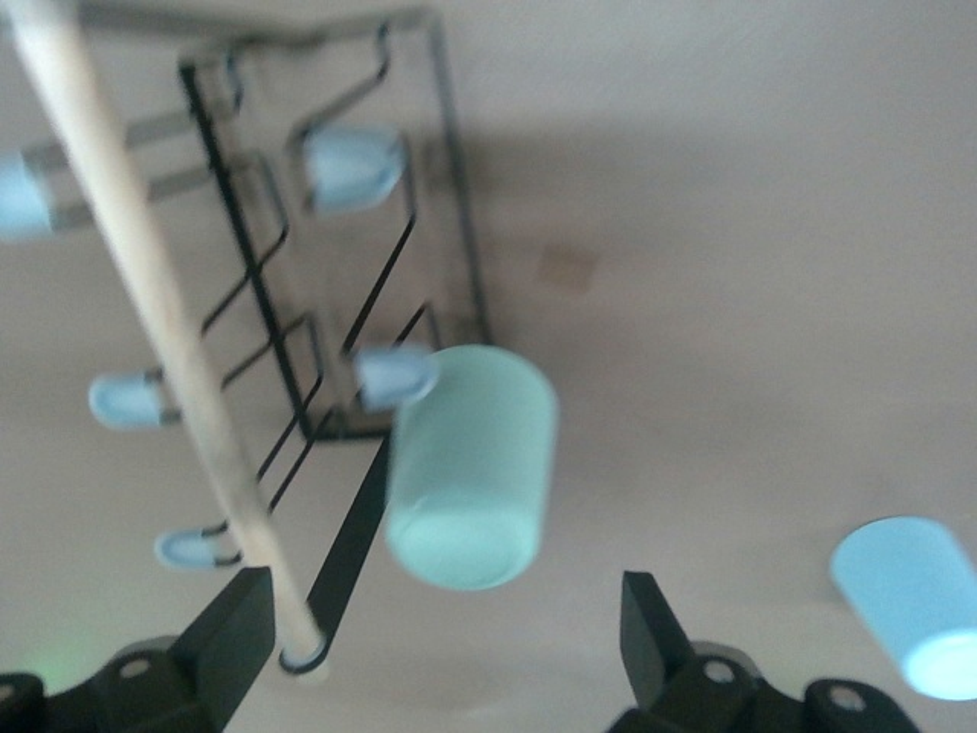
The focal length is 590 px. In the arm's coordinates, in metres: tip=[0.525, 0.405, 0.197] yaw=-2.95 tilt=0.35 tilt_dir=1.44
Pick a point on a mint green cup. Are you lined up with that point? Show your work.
Mint green cup: pixel (470, 466)
Going straight down, the gripper lands at: (484, 437)
Offset right in the image: about -0.003 m
Offset up in the image: about -0.006 m
Image right, in the arm's axes = (cos(yaw), sin(yaw)) = (cos(-2.95), sin(-2.95)) = (-0.982, -0.190)
Image up, in the arm's axes = (-sin(yaw), cos(yaw)) = (0.190, -0.982)
Move = offset right * image right + offset up * image up = -0.003 * (-0.982, -0.190) + (-0.006) * (0.190, -0.982) = (0.002, 0.006) m
New position = tip + move = (0.525, 0.405) + (0.002, 0.006) = (0.527, 0.411) m
Length of the move = sqrt(0.002^2 + 0.006^2) = 0.006 m
Lined up (within 0.02 m)? 0.006 < 0.02, so yes
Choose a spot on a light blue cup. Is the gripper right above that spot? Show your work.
Light blue cup: pixel (913, 603)
Going straight down, the gripper lands at: (484, 437)
Offset right in the image: about 0.238 m
Offset up in the image: about -0.143 m
Image right, in the arm's axes = (cos(yaw), sin(yaw)) = (cos(-2.95), sin(-2.95)) = (-0.982, -0.190)
Image up, in the arm's axes = (-sin(yaw), cos(yaw)) = (0.190, -0.982)
Move = offset right * image right + offset up * image up = 0.238 * (-0.982, -0.190) + (-0.143) * (0.190, -0.982) = (-0.261, 0.095) m
New position = tip + move = (0.525, 0.405) + (-0.261, 0.095) = (0.264, 0.500) m
Length of the move = sqrt((-0.261)^2 + 0.095^2) = 0.278 m
Lined up (within 0.02 m)? 0.278 >= 0.02, so no
